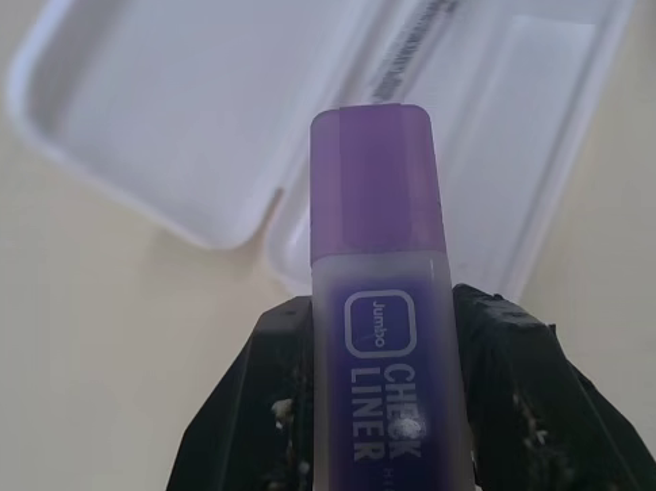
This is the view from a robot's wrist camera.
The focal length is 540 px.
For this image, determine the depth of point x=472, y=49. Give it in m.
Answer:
Approximately 0.206 m
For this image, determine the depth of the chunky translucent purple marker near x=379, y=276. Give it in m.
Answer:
Approximately 0.089 m
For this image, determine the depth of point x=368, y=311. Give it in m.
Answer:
Approximately 0.086 m
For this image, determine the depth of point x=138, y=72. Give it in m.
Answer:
Approximately 0.153 m
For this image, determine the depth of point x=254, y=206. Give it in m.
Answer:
Approximately 0.195 m
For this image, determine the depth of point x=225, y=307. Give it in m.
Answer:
Approximately 0.207 m
